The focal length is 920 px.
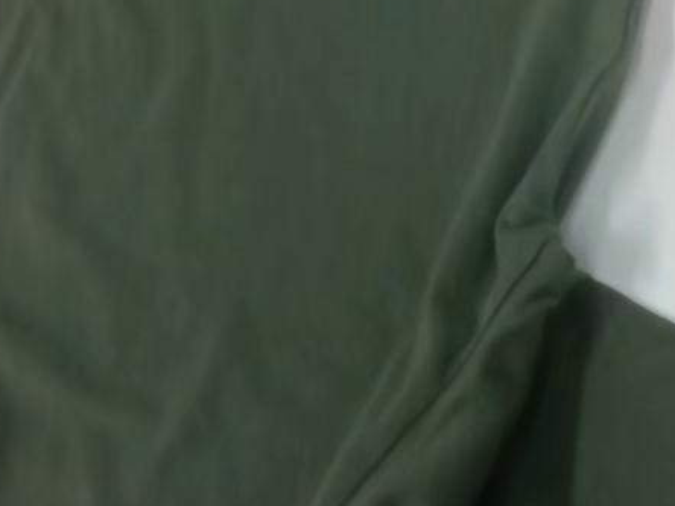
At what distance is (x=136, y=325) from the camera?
0.304 metres

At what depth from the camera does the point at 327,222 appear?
11.20 inches

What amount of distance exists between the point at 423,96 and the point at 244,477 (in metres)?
0.127

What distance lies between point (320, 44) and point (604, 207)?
117 mm

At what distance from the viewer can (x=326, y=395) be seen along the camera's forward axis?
0.859 ft

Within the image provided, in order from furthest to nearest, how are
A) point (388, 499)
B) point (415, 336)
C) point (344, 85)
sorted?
point (344, 85) > point (415, 336) > point (388, 499)

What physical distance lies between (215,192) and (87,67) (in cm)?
9.3

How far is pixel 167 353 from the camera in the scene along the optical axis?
0.964 feet

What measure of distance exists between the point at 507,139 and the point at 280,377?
0.314 ft

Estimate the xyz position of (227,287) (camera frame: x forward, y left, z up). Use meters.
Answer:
(0.293, 0.035, -0.011)

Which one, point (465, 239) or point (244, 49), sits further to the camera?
point (244, 49)

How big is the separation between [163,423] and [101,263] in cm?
6.8

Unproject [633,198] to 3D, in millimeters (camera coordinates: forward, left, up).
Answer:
(244, -78, 14)

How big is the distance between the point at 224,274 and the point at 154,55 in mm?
102

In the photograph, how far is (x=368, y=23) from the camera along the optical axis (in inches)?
12.02

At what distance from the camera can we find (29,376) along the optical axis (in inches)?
12.46

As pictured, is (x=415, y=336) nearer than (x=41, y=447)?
Yes

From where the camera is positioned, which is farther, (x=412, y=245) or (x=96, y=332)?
(x=96, y=332)

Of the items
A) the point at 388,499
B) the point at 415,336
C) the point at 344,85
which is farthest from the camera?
the point at 344,85

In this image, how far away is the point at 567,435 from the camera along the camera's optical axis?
226mm

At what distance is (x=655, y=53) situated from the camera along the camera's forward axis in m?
0.257

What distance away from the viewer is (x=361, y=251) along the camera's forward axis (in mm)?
275

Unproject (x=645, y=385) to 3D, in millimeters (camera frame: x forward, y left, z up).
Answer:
(222, -75, -32)
